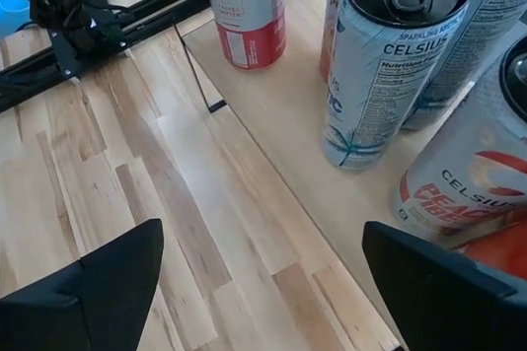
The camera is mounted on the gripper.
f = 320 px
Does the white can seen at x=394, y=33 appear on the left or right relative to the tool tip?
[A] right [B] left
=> A
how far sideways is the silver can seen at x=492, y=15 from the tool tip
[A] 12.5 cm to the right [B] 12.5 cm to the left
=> A
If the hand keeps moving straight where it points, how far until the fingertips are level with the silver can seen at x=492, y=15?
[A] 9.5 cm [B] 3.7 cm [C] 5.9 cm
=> A
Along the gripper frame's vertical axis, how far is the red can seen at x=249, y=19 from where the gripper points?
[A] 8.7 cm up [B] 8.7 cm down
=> A
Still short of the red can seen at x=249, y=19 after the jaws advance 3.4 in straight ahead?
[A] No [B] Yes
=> B
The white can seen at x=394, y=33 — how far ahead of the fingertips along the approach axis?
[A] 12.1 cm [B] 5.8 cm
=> B
